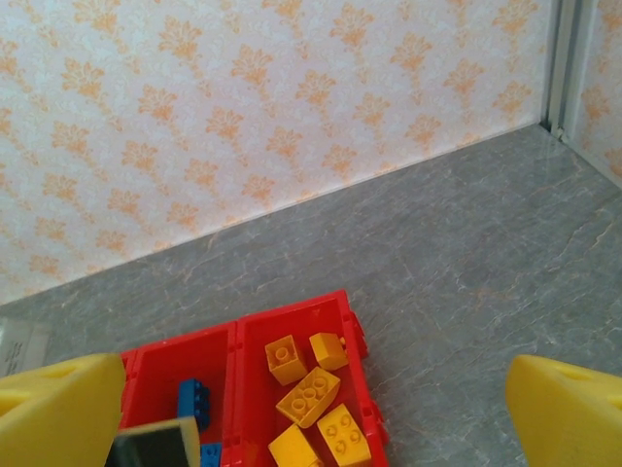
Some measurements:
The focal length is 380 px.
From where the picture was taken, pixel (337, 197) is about 61 cm away.
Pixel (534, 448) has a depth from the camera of 8 cm.
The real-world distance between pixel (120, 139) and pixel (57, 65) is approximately 12 cm.
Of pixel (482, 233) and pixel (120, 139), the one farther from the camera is pixel (120, 139).
